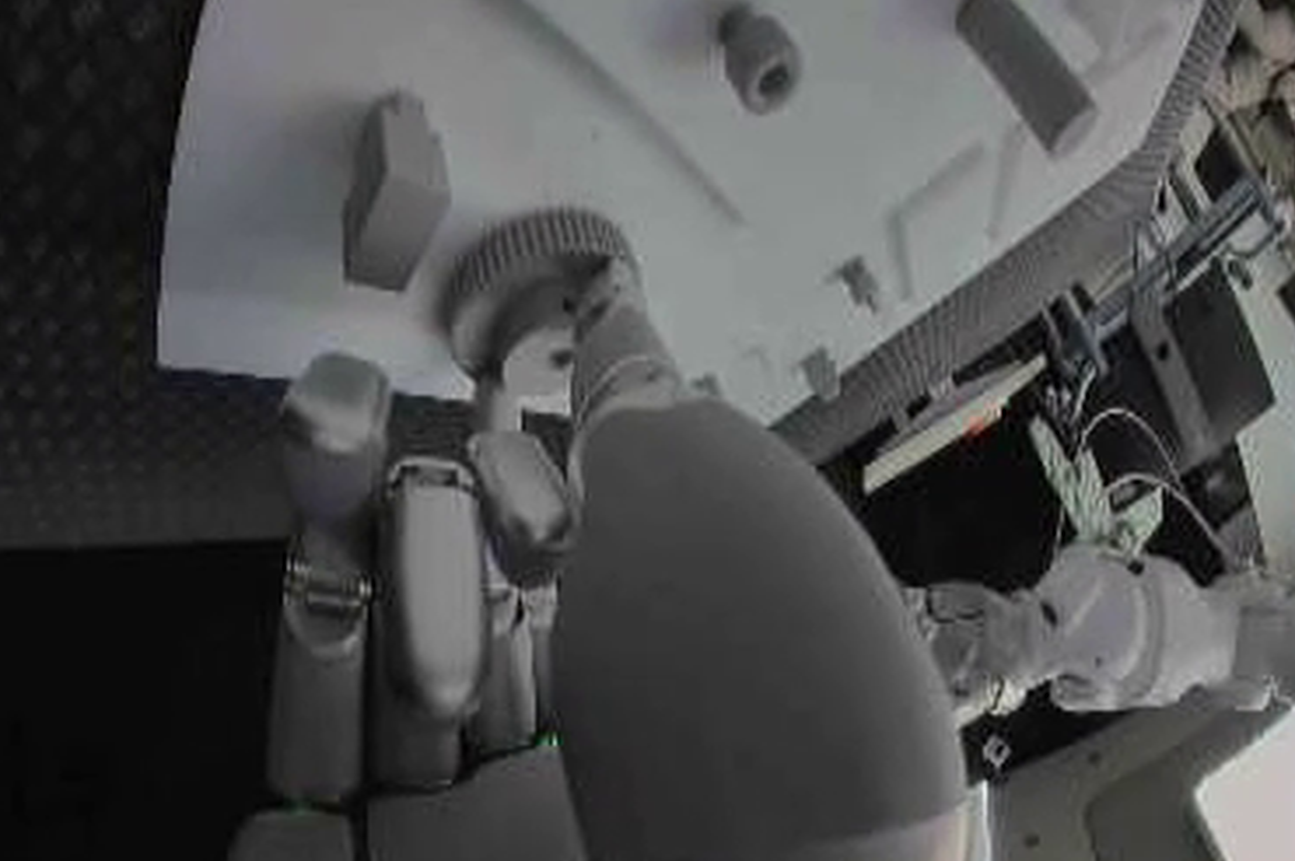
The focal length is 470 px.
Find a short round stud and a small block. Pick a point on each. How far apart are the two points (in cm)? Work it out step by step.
Short round stud: at (761, 54), depth ≈ 6.6 cm
Small block: at (397, 190), depth ≈ 6.5 cm
Gap in the image plane ≈ 6.3 cm
Depth gap = 6.6 − 6.5 = 0.1 cm
Straight-line distance = √(gap in the image plane² + depth gap²) = √(6.3² + 0.1²) = 6.3 cm
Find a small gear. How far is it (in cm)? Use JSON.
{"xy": [537, 278], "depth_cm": 11.9}
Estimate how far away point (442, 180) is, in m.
0.071
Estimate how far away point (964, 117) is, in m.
0.122
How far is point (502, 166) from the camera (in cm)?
9.8
